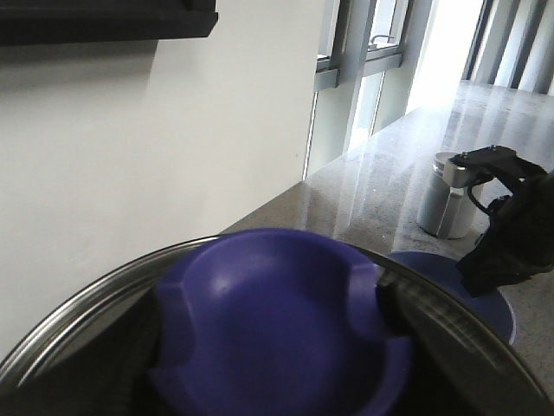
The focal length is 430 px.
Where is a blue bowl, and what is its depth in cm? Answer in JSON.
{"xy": [273, 328], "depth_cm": 10.0}
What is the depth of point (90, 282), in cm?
46.1
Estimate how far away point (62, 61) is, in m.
0.358
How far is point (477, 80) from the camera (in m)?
2.218
